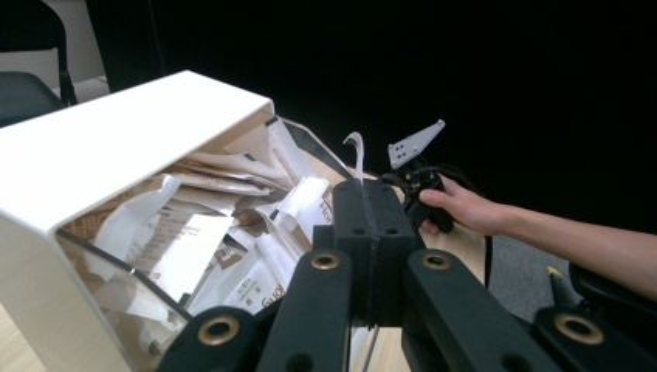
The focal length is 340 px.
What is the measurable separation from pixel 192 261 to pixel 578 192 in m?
0.618

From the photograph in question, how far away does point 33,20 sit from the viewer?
846mm

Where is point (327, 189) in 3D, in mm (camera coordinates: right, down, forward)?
(-1, 2, 207)

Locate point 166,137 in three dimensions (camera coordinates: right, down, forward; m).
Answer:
(-0.074, -0.022, 0.152)

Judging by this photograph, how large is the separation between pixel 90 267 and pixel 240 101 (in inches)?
4.57

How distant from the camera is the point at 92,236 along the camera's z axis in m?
0.128

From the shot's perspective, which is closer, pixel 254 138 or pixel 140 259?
pixel 140 259

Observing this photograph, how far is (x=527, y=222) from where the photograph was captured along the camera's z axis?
0.450m

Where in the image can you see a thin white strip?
(360, 158)

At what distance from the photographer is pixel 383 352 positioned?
0.355 meters

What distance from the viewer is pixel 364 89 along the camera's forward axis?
0.671m

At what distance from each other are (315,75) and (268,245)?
2.053ft

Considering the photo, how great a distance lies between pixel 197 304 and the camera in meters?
0.133

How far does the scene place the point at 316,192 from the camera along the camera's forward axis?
0.650 feet

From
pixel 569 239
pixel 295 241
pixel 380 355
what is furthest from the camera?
pixel 569 239

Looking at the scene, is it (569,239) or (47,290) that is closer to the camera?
(47,290)

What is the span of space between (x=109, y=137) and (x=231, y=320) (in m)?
0.124

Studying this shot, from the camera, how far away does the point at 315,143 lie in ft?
0.684
